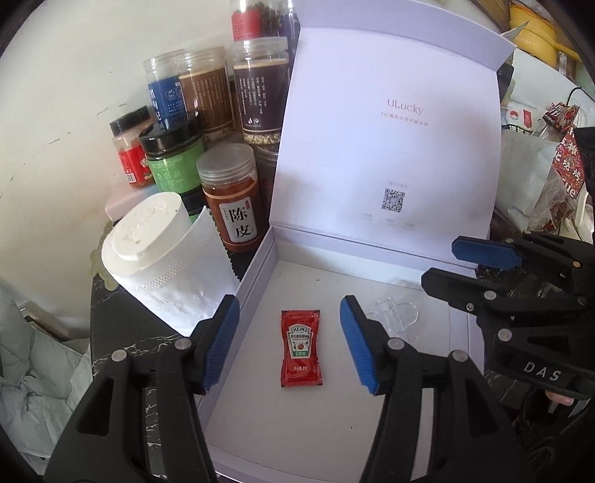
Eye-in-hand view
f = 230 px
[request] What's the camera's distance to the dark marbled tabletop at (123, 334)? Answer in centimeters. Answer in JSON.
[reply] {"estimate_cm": 20.0}
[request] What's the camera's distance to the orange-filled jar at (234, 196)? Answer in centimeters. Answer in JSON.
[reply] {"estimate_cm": 21.4}
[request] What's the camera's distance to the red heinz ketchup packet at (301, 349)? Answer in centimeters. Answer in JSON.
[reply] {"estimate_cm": 18.9}
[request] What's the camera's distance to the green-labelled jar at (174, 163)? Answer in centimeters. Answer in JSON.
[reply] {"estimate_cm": 19.9}
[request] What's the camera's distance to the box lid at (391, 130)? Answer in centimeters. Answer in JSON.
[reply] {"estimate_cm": 17.2}
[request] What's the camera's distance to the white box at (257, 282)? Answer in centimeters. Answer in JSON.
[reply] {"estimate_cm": 21.3}
